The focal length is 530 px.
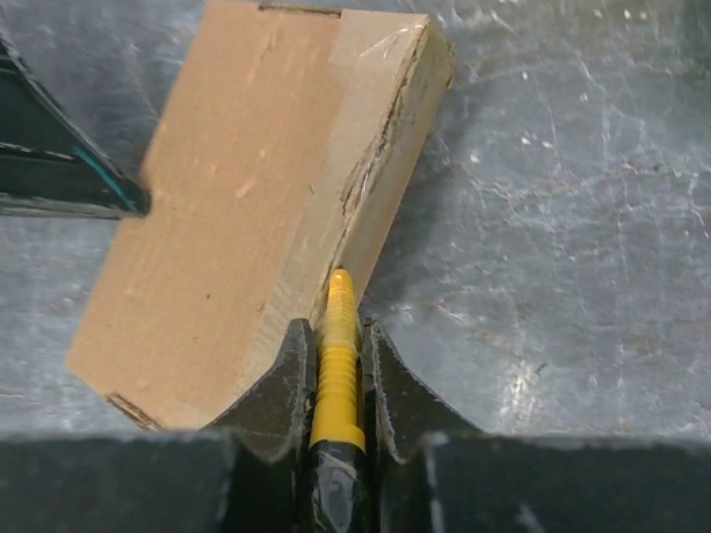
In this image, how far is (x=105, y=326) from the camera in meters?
0.259

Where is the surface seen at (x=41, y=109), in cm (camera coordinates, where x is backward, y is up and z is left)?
(-23.2, 7.0, 14.0)

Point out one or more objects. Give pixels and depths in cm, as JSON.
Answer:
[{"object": "yellow-handled cutter", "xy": [335, 366], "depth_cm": 11.2}, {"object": "box", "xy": [258, 189], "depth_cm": 23.0}]

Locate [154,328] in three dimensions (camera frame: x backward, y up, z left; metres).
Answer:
(-0.246, -0.029, 0.094)

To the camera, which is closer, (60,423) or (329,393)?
(329,393)

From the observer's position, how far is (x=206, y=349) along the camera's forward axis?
0.228 m

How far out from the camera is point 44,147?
0.763ft

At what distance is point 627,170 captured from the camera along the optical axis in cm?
25.3

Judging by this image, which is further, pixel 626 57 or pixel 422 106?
pixel 626 57

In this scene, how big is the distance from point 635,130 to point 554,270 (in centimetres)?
7.7

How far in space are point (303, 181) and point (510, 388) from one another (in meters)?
0.140

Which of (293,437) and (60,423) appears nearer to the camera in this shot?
(293,437)

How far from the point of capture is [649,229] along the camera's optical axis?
0.249 metres

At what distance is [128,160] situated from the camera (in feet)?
0.980

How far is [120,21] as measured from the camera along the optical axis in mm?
305

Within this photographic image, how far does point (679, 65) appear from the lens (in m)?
0.251

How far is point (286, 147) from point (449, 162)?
0.284 feet

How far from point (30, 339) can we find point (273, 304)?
180 millimetres
